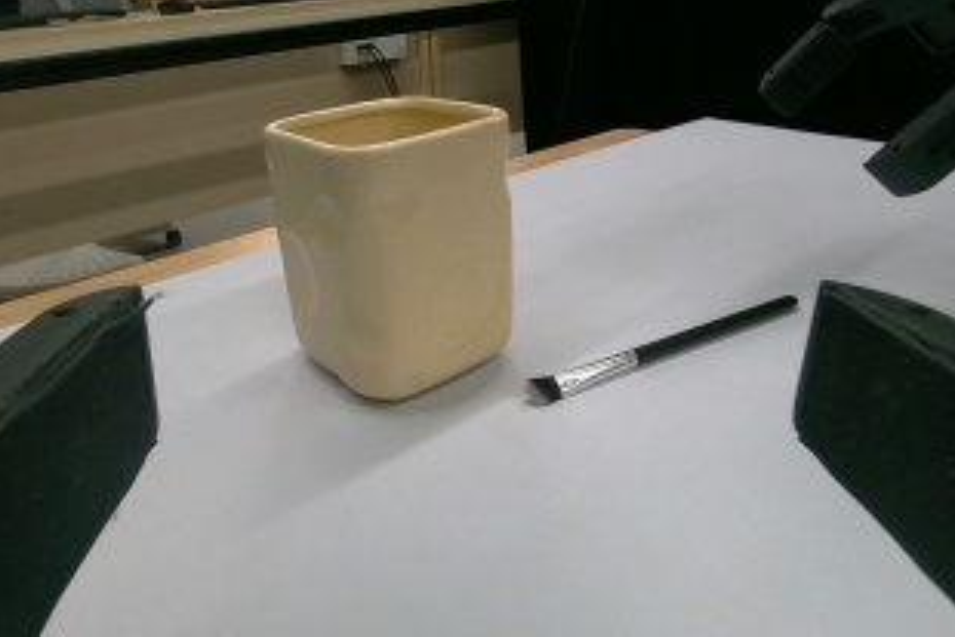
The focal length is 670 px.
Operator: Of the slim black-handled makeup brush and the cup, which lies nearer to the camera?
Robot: cup
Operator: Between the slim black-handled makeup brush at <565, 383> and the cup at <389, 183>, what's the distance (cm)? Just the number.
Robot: 11.4
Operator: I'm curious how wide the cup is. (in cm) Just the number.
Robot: 9.6
